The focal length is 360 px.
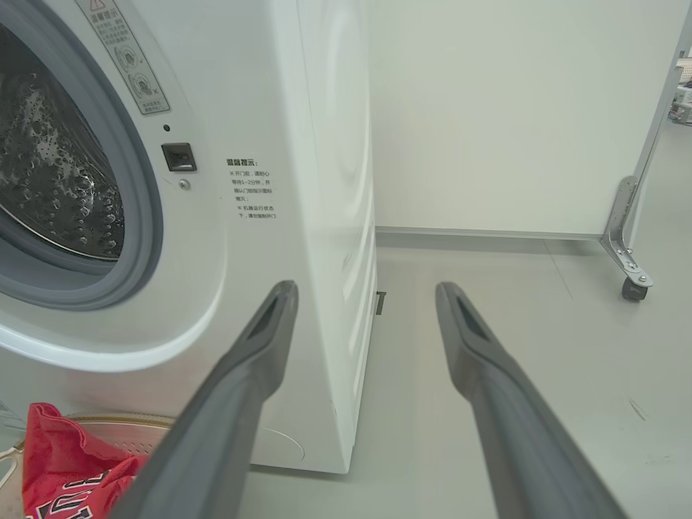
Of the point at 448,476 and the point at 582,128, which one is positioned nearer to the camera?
the point at 448,476

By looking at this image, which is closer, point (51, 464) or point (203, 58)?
point (203, 58)

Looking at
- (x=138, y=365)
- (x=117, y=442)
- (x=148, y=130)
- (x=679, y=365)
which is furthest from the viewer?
(x=679, y=365)

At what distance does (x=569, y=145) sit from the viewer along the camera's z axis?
74.9 centimetres

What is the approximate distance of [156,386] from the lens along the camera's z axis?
0.407m

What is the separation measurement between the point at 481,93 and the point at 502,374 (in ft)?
2.556

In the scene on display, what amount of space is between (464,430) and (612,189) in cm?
65.0

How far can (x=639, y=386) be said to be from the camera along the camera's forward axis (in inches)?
23.37

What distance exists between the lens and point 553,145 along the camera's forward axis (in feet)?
2.477

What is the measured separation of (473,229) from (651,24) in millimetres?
514

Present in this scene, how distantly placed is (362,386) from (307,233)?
430 millimetres

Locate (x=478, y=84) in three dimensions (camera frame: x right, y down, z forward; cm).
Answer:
(26.8, -35.3, 70.8)

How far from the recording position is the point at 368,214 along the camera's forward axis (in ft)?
2.060

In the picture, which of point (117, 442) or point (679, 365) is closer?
point (117, 442)

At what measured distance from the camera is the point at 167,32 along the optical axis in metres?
0.200

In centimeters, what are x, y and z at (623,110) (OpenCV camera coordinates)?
(55.1, -29.6, 68.1)

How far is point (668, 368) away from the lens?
61.5 cm

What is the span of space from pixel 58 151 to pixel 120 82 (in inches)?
17.83

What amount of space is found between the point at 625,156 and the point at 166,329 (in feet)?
3.006

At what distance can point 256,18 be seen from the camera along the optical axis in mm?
191

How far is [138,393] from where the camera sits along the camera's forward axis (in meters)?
0.424

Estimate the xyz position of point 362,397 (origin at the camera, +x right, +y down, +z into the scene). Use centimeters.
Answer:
(2.7, 23.7, 61.0)

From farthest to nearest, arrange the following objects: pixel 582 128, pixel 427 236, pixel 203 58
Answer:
1. pixel 427 236
2. pixel 582 128
3. pixel 203 58
